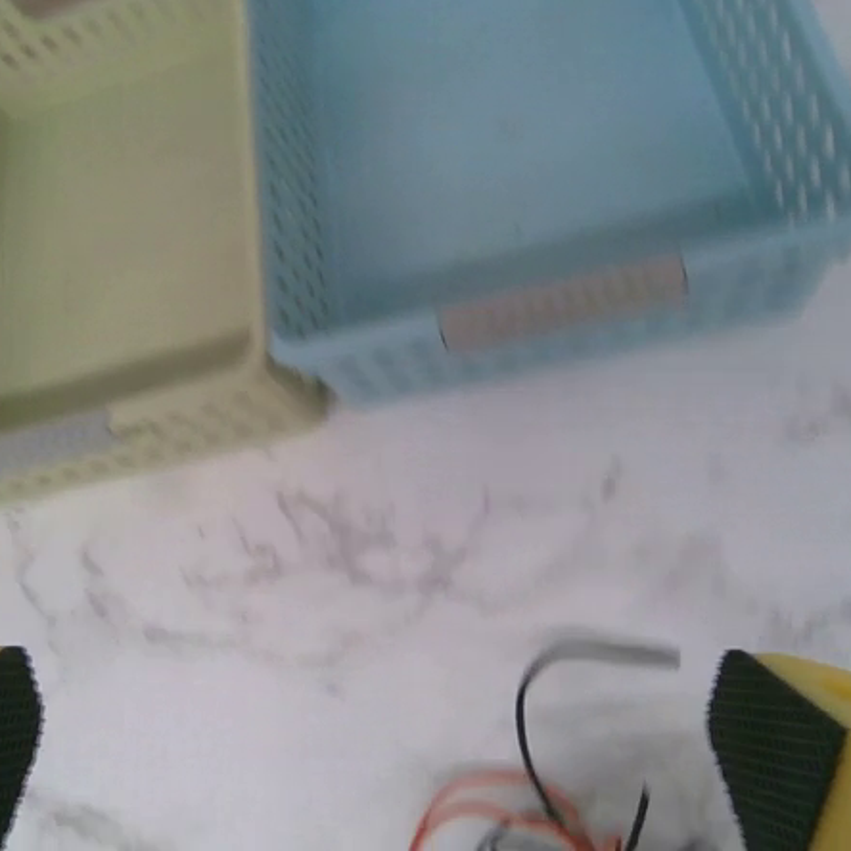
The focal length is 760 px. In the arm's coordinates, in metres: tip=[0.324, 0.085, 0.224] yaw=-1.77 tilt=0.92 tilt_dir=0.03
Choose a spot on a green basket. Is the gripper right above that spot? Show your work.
Green basket: at (52, 328)
Where the gripper would land: (539, 723)
Error right in the image ≈ -0.242 m
Error up in the image ≈ 0.198 m
Image right, in the arm's axes = (cos(yaw), sin(yaw)) = (cos(-1.77), sin(-1.77)) = (-0.198, -0.980)
Image up, in the arm's axes = (-sin(yaw), cos(yaw)) = (0.980, -0.198)
Move = error right * image right + error up * image up = -0.242 * (-0.198, -0.980) + 0.198 * (0.980, -0.198) = (0.242, 0.198) m
Target = tip + move = (0.324, 0.085) + (0.242, 0.198) = (0.566, 0.283) m
Length of the move = sqrt(0.242^2 + 0.198^2) = 0.313 m
Lined up (within 0.02 m)? 0.313 >= 0.02, so no
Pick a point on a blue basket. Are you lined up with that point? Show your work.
Blue basket: at (543, 146)
Where the gripper would land: (539, 723)
Error right in the image ≈ 0.025 m
Error up in the image ≈ 0.253 m
Image right, in the arm's axes = (cos(yaw), sin(yaw)) = (cos(-1.77), sin(-1.77)) = (-0.198, -0.980)
Image up, in the arm's axes = (-sin(yaw), cos(yaw)) = (0.980, -0.198)
Move = error right * image right + error up * image up = 0.025 * (-0.198, -0.980) + 0.253 * (0.980, -0.198) = (0.243, -0.075) m
Target = tip + move = (0.324, 0.085) + (0.243, -0.075) = (0.567, 0.010) m
Length of the move = sqrt(0.243^2 + (-0.075)^2) = 0.254 m
Lined up (within 0.02 m)? 0.254 >= 0.02, so no
